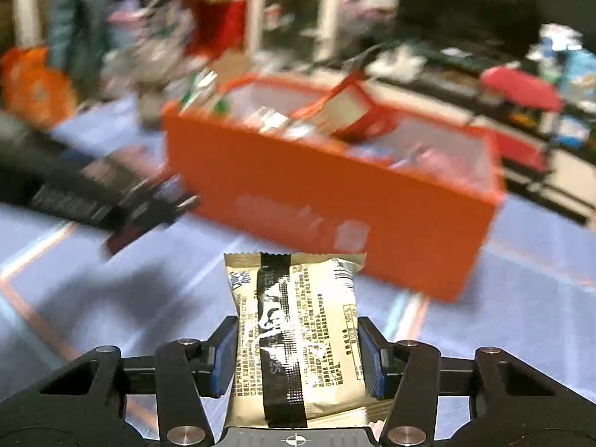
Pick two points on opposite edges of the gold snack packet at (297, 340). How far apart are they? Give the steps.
Real span ≈ 4.1 cm
Opposite edges: (238, 340), (357, 340)
Span in pixels = 357 − 238 = 119 px
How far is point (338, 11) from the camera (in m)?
1.470
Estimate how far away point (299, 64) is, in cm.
175.0
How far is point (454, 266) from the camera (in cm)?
27.6
